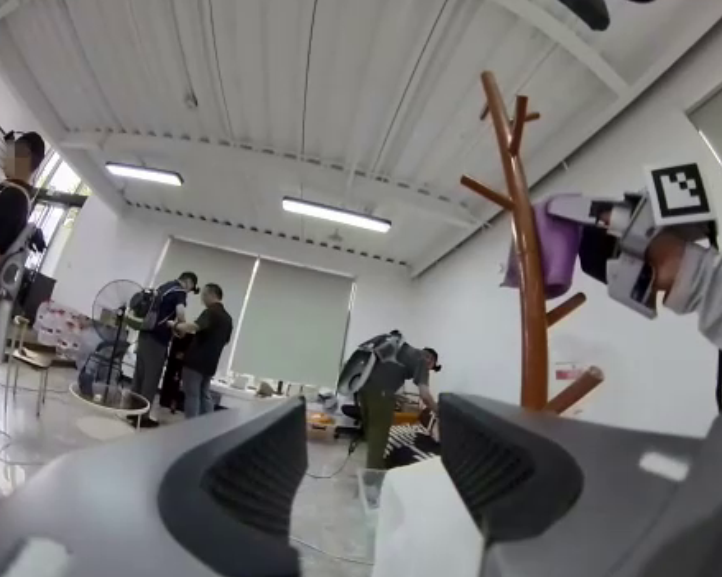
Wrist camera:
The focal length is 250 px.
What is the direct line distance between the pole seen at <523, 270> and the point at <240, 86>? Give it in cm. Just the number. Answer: 233.3
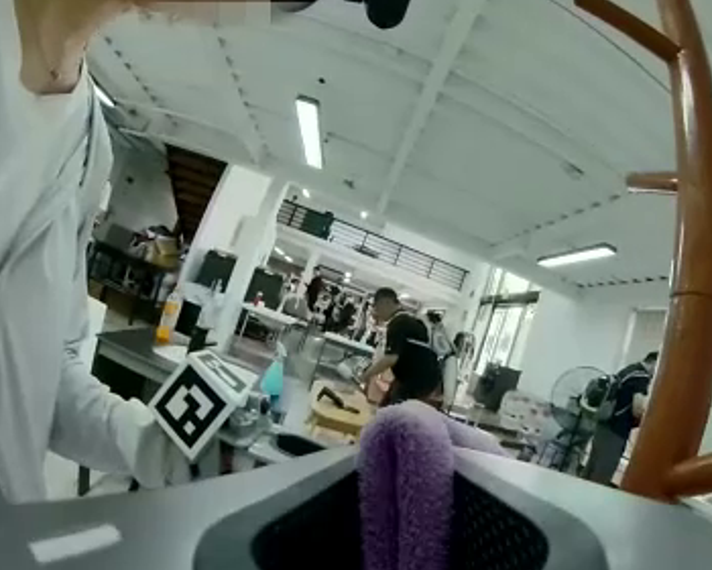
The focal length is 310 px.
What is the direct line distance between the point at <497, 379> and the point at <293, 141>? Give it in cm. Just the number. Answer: 448.4
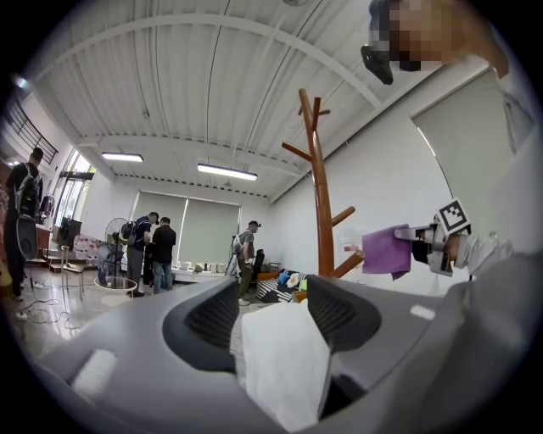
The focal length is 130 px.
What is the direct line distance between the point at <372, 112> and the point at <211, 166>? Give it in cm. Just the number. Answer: 263.7
